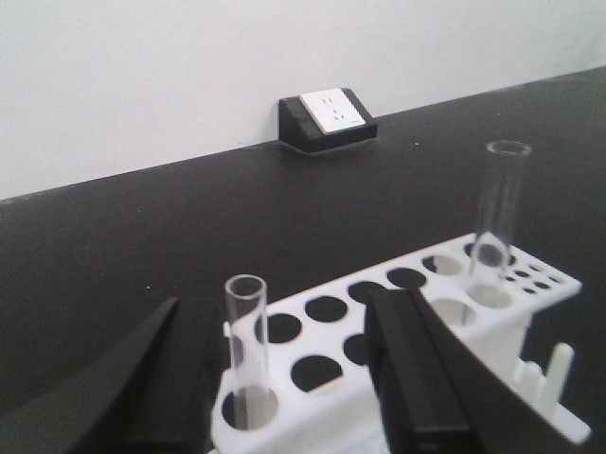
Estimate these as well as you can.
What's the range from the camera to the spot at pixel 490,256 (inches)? Around 9.6 in
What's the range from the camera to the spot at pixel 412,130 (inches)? Around 32.6 in
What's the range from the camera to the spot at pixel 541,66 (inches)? Around 46.8 in
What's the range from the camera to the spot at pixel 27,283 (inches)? Around 16.7 in
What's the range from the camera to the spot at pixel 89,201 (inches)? Around 22.5 in
